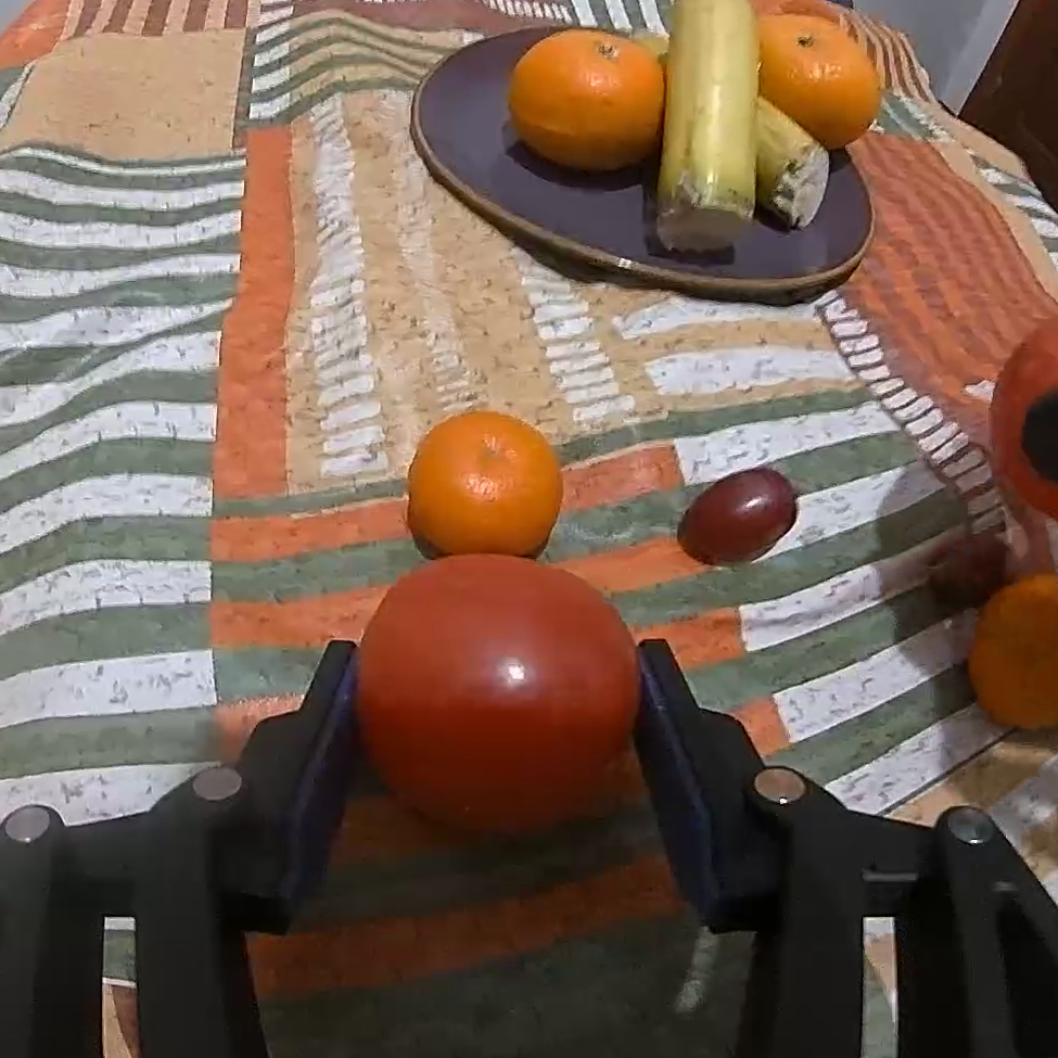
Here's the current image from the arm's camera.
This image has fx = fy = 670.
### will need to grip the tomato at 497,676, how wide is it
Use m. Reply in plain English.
In reality, the tomato at 497,676 is 0.044 metres wide.

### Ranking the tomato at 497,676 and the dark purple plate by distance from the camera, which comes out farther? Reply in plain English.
Comparing the tomato at 497,676 with the dark purple plate, the object at greater depth is the dark purple plate.

